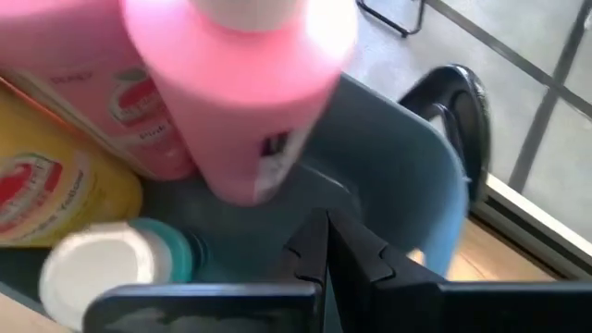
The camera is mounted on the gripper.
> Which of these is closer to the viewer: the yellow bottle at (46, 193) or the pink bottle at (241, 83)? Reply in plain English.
The nearer to the camera, of the yellow bottle at (46, 193) and the pink bottle at (241, 83), is the pink bottle.
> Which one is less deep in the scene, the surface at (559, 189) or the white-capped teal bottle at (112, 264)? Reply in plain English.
In this photo, of the surface at (559, 189) and the white-capped teal bottle at (112, 264), the one closer to the camera is the white-capped teal bottle at (112, 264).
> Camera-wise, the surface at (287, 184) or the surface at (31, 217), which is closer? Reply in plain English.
Depth-wise, of the surface at (287, 184) and the surface at (31, 217), the nearer is the surface at (31, 217).
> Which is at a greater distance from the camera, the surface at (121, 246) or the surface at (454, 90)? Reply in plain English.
Of the two, the surface at (121, 246) and the surface at (454, 90), the farther is the surface at (454, 90).
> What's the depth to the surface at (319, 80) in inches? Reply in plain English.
From where the picture was taken, the surface at (319, 80) is about 2.3 inches away.
